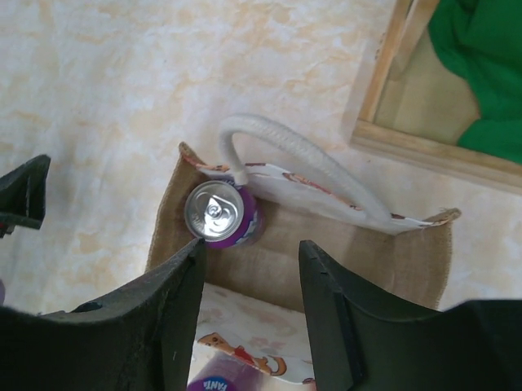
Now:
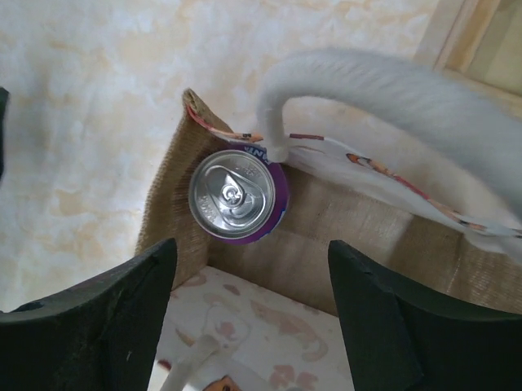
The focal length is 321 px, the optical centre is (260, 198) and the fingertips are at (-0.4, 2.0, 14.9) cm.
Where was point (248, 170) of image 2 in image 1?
[224, 194]
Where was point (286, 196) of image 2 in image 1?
[253, 211]
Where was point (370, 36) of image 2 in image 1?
[311, 102]
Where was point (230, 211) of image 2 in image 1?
[213, 222]
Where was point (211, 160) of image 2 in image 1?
[199, 189]
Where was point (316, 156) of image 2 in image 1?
[268, 181]
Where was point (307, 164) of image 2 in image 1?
[269, 192]
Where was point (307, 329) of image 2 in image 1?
[281, 320]
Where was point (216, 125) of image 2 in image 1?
[200, 162]
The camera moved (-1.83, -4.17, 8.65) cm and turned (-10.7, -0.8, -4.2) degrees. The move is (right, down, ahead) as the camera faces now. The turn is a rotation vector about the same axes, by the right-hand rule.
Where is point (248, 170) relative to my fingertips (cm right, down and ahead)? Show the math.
Match in image 1: (224, 194)
Lens distortion: small
Without the rotation = (224, 194) rotated by (10.7, 0.8, 4.2) degrees = (230, 131)
Parallax in y = 131 − 170 = -39 px
Pixels from centre = 131 − 198 = -67 px
Depth = (focal length × move down − pixels from centre × move ahead) ÷ parallax = (321 × (-4.17) − (-67) × 8.65) ÷ (-39) = (-1338.57 − (-579.55)) ÷ (-39) = -759.02 ÷ (-39) = 19.5 cm
Right of the camera = (x − centre x) × depth ÷ focal length = (248 − 260) × 19.5 ÷ 321 = -0.7 cm
Down from the camera = (y − centre y) × depth ÷ focal length = (170 − 198) × 19.5 ÷ 321 = -1.7 cm
From the fingertips = (right, down, depth) − fingertips = (-0.7, -1.7, 19.5) − (-0.4, 2.0, 14.9) = (-0.3, -3.7, 4.6) cm
Would the fingertips close on that exact spot? no
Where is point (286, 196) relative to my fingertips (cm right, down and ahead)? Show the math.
Match in image 1: (253, 211)
Lens distortion: small
Without the rotation = (253, 211) rotated by (10.7, 0.8, 4.2) degrees = (259, 150)
Parallax in y = 150 − 196 = -46 px
Pixels from centre = 150 − 198 = -48 px
Depth = (focal length × move down − pixels from centre × move ahead) ÷ parallax = (321 × (-4.17) − (-48) × 8.65) ÷ (-46) = (-1338.57 − (-415.2)) ÷ (-46) = -923.37 ÷ (-46) = 20.1 cm
Right of the camera = (x − centre x) × depth ÷ focal length = (286 − 260) × 20.1 ÷ 321 = 1.6 cm
Down from the camera = (y − centre y) × depth ÷ focal length = (196 − 198) × 20.1 ÷ 321 = -0.1 cm
From the fingertips = (right, down, depth) − fingertips = (1.6, -0.1, 20.1) − (-0.4, 2.0, 14.9) = (2.0, -2.1, 5.2) cm
Would the fingertips close on that exact spot? no
